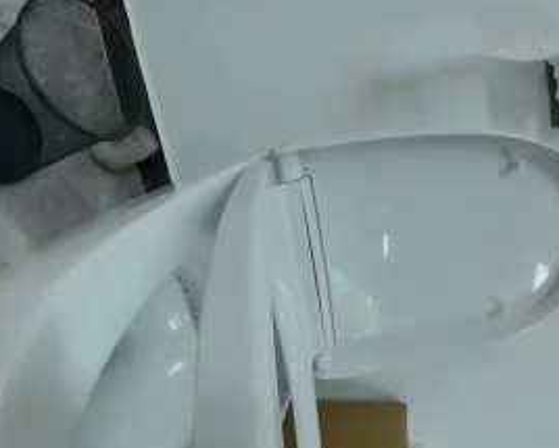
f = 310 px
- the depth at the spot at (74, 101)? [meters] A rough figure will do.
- roughly 0.69 m
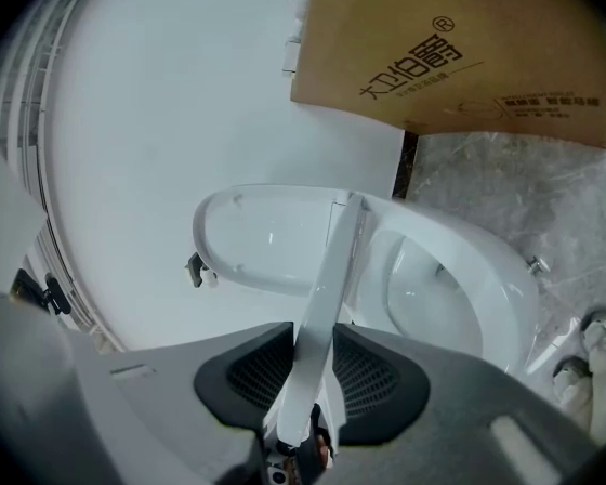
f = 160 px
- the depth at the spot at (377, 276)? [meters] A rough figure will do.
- roughly 0.45 m
